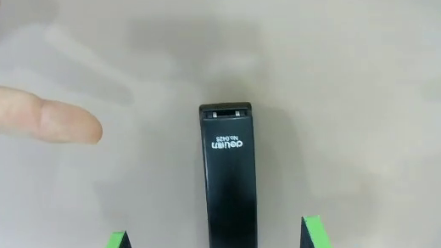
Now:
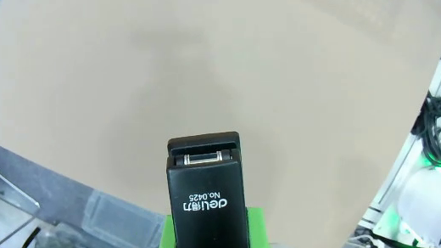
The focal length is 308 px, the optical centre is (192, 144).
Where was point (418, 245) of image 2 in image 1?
out of view
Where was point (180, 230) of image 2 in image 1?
on the gripper
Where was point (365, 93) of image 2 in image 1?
[439, 104]
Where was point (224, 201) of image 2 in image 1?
moved
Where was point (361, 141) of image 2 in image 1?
out of view
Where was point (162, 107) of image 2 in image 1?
[123, 219]
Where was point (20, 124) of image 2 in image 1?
out of view
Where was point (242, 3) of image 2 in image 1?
[194, 14]
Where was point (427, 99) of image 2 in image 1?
out of view
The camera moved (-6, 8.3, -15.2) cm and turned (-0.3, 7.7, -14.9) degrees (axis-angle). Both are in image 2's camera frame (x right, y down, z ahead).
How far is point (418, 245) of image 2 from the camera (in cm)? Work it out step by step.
Match in image 1: out of view, so can't triangulate
Estimated depth ≈ 53.6 cm
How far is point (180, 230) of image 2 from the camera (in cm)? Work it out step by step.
Match in image 1: it moves with the camera, so can't triangulate
Estimated depth ≈ 11.4 cm
